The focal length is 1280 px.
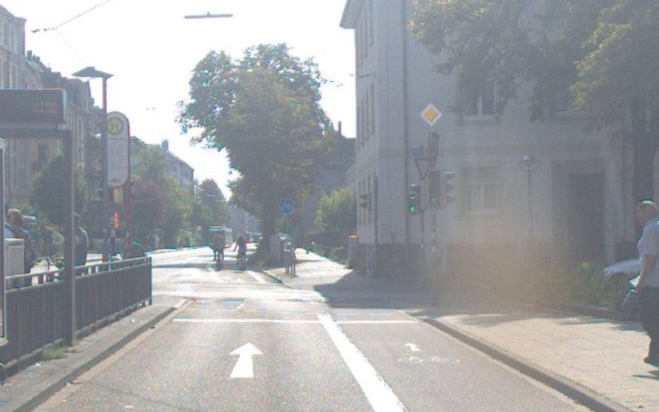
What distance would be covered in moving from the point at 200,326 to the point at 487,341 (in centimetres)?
657

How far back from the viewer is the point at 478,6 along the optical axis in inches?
1457

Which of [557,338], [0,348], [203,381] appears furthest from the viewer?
[557,338]

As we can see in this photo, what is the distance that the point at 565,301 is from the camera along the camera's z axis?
2520 cm

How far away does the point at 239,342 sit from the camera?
1916 centimetres

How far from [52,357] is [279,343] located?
511cm

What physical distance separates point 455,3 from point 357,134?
60.3ft

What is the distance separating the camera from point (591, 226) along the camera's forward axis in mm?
41940

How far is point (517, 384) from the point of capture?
13.4 meters

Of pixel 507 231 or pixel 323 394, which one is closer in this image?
pixel 323 394

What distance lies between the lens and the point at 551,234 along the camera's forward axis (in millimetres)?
41688

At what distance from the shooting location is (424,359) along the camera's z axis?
16.6 m

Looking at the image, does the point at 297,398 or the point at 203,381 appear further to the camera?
the point at 203,381

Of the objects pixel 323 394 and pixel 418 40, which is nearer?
pixel 323 394

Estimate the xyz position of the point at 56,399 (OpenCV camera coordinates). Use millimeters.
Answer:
(-2598, 1757, 12231)

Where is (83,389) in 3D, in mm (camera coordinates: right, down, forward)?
(-2509, 1781, 13114)

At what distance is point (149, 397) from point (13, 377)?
1.67 meters

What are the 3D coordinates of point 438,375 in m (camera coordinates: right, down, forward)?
(1.24, 1.83, 14.59)

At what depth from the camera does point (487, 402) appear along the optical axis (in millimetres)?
11985

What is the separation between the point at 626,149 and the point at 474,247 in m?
5.88

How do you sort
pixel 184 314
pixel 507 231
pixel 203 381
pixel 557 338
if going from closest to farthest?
1. pixel 203 381
2. pixel 557 338
3. pixel 184 314
4. pixel 507 231

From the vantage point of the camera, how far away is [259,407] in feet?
38.1

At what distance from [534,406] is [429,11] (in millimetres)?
26251
